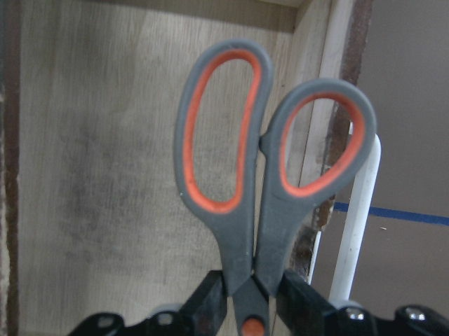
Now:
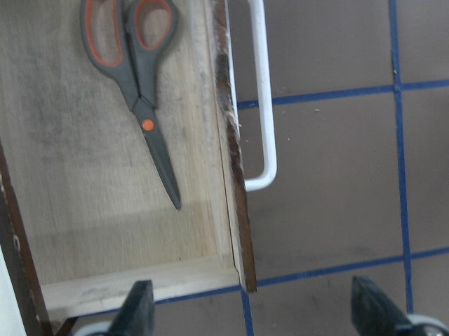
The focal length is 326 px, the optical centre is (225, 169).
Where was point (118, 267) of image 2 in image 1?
out of view
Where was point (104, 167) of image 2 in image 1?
[133, 278]
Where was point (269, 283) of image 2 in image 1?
out of view
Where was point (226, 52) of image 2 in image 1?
[325, 229]
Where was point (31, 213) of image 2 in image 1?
[39, 308]
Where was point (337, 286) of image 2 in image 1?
out of view
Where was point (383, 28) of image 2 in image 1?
out of view
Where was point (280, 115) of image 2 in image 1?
[343, 222]
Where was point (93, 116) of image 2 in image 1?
[136, 220]
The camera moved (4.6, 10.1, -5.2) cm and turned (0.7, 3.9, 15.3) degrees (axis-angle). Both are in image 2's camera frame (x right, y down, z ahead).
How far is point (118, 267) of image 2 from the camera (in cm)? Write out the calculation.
In image 1: out of view, so can't triangulate
Depth by eye ~ 29.5 cm
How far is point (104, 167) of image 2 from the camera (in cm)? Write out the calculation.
In image 1: (133, 278)
Lens distortion: small
Without the rotation = (133, 278) rotated by (-0.7, -3.9, -15.3) degrees = (142, 308)
Parallax in y = 308 - 167 = 141 px
Pixels from centre = 308 - 169 = 139 px
Depth = (focal length * move down - pixels from centre * move ahead) / parallax = (326 * 10.1 - 139 * (-5.2)) / 141 = (3292.6 - (-722.8)) / 141 = 4015.4 / 141 = 28.5 cm
